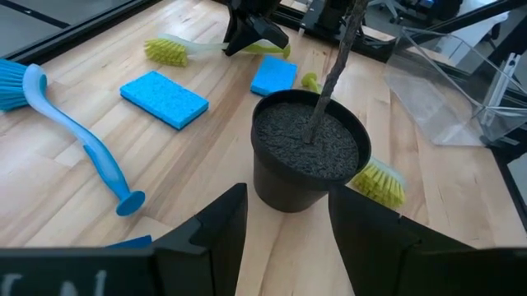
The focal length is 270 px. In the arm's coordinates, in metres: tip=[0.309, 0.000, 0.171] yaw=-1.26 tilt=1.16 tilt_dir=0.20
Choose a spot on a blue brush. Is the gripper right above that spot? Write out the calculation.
Blue brush: at (74, 131)
Spot straight below the gripper: below the image
Gap right in the image ≈ -0.192 m
Gap up in the image ≈ 0.157 m
Image right, in the arm's axes = (cos(yaw), sin(yaw)) = (cos(-1.26), sin(-1.26)) = (0.306, -0.952)
Image up, in the arm's axes = (-sin(yaw), cos(yaw)) = (0.952, 0.306)
Move = gap right · image right + gap up · image up = -0.192 · (0.306, -0.952) + 0.157 · (0.952, 0.306) = (0.091, 0.231) m
Target = tip + move = (0.309, 0.000) + (0.091, 0.231) = (0.400, 0.231) m
Length of the move = √(0.091² + 0.231²) = 0.248 m
Lined up (within 0.02 m)? 0.248 ≥ 0.02, so no
